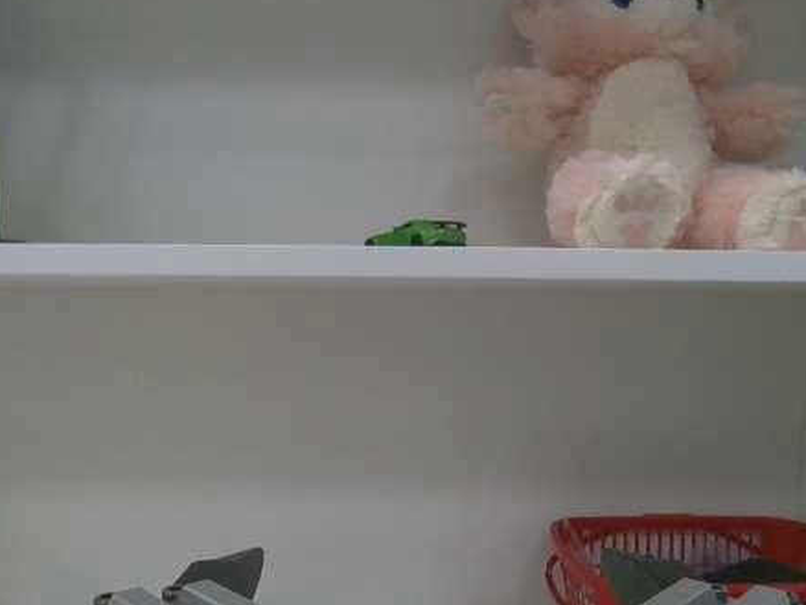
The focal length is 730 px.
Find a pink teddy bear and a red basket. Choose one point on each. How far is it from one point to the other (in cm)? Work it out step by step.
Pink teddy bear: at (628, 28), depth ≈ 54.2 cm
Red basket: at (711, 543), depth ≈ 68.9 cm
Difference in the image plane ≈ 43.6 cm
Depth difference = 68.9 − 54.2 = 14.7 cm
Total distance = √(difference in the image plane² + depth difference²) = √(43.6² + 14.7²) = 46.0 cm
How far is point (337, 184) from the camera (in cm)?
65.4
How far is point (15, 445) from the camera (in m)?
0.675
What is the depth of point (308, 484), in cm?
68.6
